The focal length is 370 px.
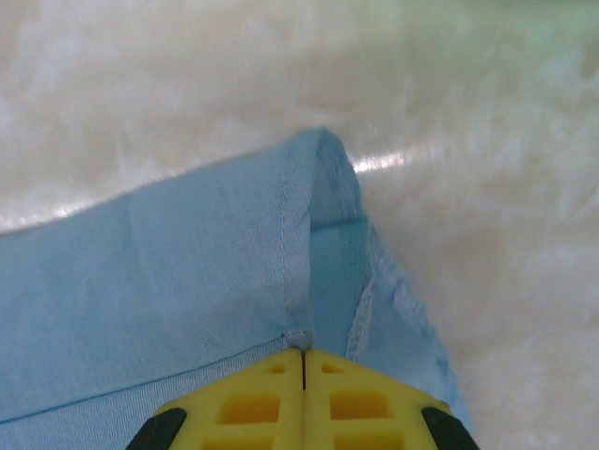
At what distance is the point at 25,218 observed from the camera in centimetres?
15.3

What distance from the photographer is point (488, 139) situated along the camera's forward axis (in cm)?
14.9

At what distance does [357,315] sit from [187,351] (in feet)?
0.228

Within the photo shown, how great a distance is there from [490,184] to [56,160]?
17.7 cm

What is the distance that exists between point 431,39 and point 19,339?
0.679ft

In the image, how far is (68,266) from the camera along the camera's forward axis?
15.5 centimetres

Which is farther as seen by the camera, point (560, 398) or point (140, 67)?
point (560, 398)

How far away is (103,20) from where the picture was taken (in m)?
0.138

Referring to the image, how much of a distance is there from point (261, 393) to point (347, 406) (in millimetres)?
17

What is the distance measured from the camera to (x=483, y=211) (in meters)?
0.155

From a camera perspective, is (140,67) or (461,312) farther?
(461,312)

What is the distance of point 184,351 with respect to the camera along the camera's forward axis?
0.146 meters

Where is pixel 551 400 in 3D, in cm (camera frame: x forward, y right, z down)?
(17.3, 12.0, 8.3)

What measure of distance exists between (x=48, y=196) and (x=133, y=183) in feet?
0.119

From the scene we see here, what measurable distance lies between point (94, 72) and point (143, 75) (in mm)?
19

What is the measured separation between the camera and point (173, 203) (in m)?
0.149

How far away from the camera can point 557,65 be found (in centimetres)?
14.3

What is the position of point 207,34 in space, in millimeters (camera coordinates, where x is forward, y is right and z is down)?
(140, -35, -72)

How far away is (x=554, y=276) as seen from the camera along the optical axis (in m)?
0.161

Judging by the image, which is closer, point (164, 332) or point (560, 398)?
point (164, 332)

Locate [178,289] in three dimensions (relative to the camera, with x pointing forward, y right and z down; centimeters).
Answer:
(14.6, -4.8, 2.6)
